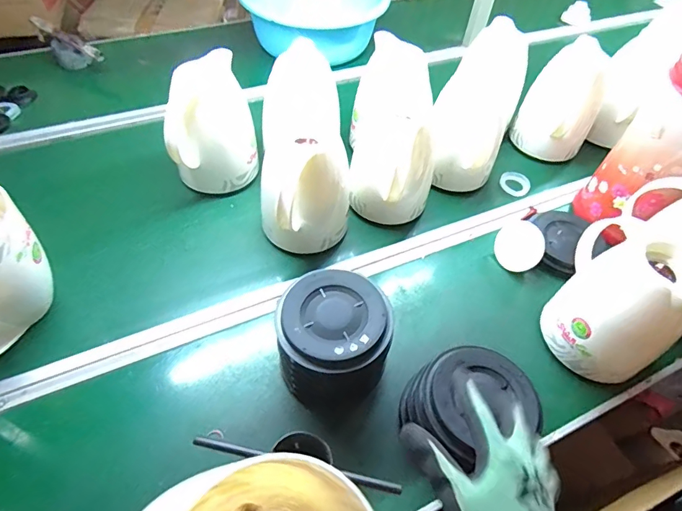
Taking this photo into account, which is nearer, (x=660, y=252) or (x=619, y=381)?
(x=660, y=252)

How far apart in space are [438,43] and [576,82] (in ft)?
1.627

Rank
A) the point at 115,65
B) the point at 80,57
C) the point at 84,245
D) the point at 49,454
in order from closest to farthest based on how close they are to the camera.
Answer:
the point at 49,454
the point at 84,245
the point at 80,57
the point at 115,65

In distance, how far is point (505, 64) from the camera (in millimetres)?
890

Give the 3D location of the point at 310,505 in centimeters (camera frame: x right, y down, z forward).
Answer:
(-2.0, 16.9, 29.7)

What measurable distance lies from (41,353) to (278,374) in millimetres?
334

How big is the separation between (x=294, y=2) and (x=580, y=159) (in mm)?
836

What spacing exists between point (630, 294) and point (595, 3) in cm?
185.2

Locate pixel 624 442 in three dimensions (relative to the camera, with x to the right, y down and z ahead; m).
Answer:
(0.847, 0.558, 1.312)

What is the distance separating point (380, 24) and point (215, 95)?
62.6 centimetres

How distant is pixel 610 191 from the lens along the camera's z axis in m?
0.799

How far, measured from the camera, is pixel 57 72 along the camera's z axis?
975 millimetres

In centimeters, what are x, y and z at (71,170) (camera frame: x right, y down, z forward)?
(-50.2, -15.8, 81.8)

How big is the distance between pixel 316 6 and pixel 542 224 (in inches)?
32.88

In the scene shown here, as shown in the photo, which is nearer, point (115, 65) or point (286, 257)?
point (286, 257)

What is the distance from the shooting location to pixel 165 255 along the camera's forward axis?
73.5cm

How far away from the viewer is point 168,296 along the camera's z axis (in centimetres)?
69.5

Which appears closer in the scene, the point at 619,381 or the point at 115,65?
the point at 619,381

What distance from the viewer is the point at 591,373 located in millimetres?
654

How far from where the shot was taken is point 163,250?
739 millimetres

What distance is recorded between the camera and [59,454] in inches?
21.96

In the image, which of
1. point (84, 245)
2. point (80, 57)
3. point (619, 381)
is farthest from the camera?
point (80, 57)

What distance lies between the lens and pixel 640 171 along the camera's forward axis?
743mm
